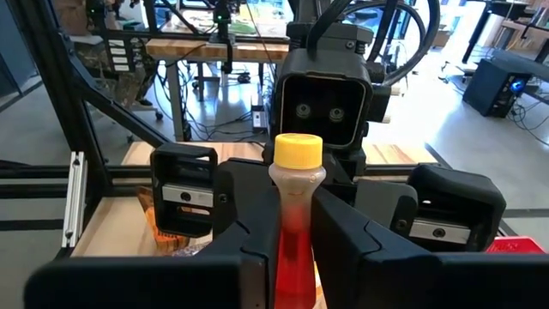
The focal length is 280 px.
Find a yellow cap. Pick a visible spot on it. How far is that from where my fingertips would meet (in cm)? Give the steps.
Where the fingertips would meet: at (300, 200), depth ≈ 10.9 cm
Yellow cap: at (298, 147), depth ≈ 9.3 cm
Forward = object depth - fingertip depth = 9.3 - 10.9 = -1.6 cm
Right of the fingertips ≈ -0.2 cm
Down from the fingertips ≈ -2.0 cm
Total distance = √(forward² + right² + down²) = √((-1.6)² + (-0.2)² + (-2.0)²) = 2.6 cm
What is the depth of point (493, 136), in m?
2.675
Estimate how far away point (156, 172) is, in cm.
16.1
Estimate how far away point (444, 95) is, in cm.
340.7
